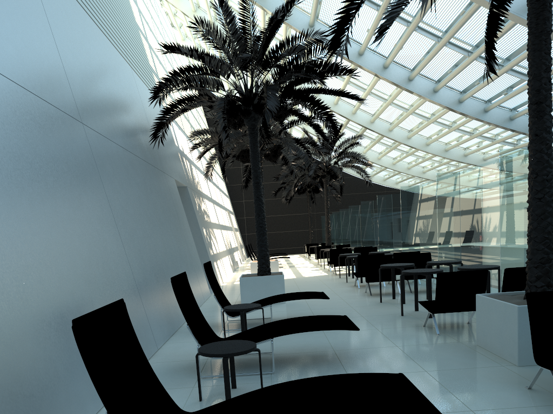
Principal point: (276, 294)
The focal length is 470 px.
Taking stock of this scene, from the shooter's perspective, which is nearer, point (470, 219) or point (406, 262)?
point (470, 219)

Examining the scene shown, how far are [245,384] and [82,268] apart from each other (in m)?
2.12

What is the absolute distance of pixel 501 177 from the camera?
7.48m

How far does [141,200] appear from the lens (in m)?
8.33

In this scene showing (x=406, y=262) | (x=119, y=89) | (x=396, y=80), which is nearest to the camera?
(x=119, y=89)

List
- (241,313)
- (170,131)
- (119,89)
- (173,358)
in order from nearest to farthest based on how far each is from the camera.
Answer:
(173,358) < (241,313) < (119,89) < (170,131)

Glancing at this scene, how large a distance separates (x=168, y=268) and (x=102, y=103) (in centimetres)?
299

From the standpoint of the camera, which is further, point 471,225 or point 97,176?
point 471,225

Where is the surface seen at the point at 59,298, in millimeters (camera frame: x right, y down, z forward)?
(-1978, 36, 4296)

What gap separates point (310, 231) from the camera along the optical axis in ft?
106

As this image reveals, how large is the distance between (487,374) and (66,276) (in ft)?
14.1

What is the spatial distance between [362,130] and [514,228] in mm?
18229

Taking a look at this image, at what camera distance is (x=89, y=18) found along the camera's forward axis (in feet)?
27.8

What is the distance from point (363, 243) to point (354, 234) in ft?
9.42

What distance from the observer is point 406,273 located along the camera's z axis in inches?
313

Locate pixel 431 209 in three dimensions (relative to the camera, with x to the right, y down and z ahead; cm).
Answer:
(400, -220, 1218)

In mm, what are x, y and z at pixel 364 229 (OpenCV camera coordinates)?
(3512, -2610, 18843)

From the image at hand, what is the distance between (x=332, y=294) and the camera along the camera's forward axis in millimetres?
11534

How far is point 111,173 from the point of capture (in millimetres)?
7022

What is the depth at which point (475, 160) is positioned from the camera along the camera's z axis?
22.5 m

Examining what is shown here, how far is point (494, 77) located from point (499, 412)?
43.3 feet

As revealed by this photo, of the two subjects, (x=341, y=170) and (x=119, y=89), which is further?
(x=341, y=170)

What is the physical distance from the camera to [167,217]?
10.2m
